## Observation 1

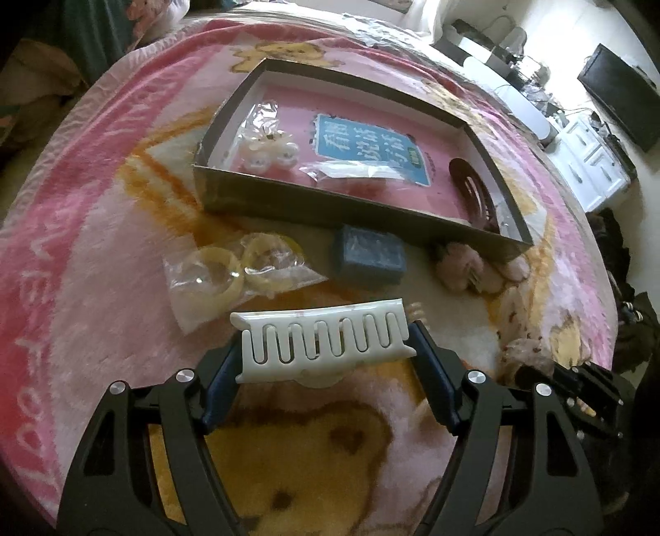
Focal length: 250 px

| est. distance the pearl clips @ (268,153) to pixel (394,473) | 22.3 cm |
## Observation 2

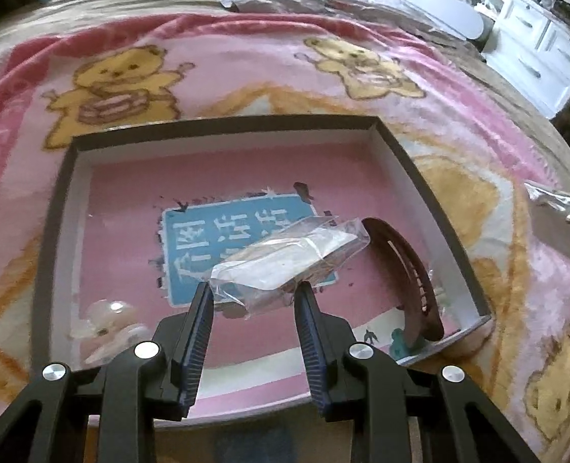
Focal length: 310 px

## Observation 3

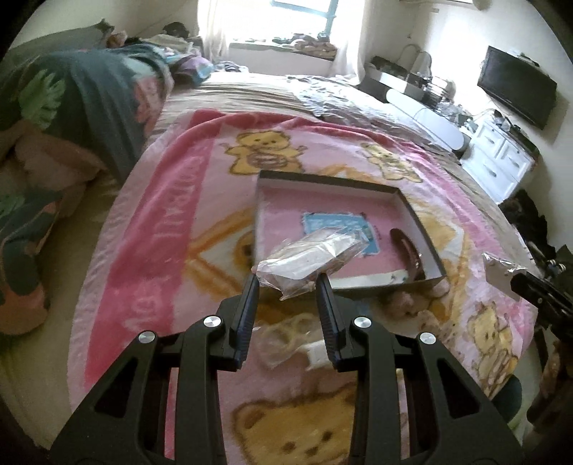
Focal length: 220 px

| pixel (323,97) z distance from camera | 99.5 cm |
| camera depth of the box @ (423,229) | 35.6 cm |
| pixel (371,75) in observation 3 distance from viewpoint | 213.6 cm |
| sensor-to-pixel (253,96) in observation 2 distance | 34.6 cm |
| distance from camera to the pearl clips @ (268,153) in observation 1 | 16.9 cm |
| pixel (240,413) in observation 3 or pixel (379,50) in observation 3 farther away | pixel (379,50) in observation 3 |
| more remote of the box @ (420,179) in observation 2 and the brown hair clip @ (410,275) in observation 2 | the box |
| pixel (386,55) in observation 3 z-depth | 206.7 cm |
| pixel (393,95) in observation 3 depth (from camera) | 188.8 cm |
